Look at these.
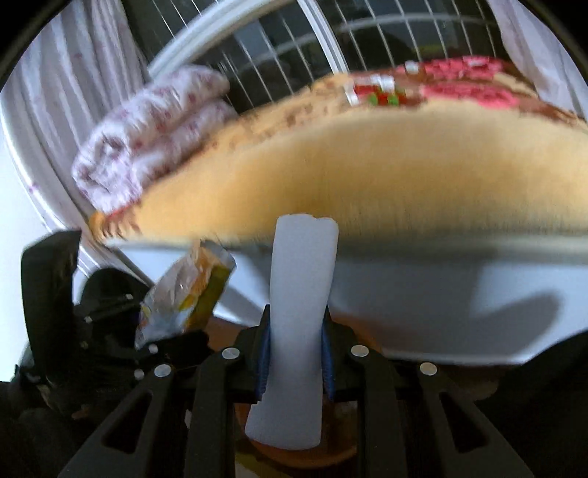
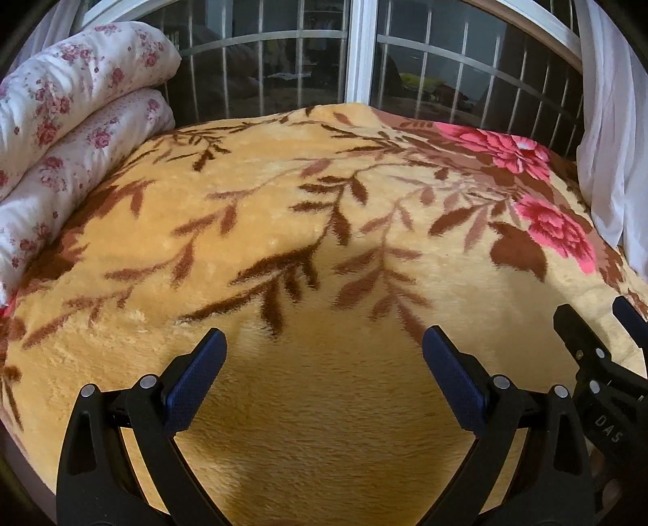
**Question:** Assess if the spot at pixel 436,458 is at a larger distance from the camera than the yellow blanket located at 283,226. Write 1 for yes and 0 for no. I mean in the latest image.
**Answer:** 0

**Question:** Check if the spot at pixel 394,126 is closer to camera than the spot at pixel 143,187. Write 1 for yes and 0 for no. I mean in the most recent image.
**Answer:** 0

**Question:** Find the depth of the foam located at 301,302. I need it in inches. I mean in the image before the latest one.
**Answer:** It's 3.9 inches away.

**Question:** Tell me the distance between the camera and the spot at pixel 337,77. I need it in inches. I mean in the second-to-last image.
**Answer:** 21.2 inches from the camera.

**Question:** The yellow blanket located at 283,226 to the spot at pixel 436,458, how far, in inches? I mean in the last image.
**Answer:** Roughly 7.8 inches in a straight line.

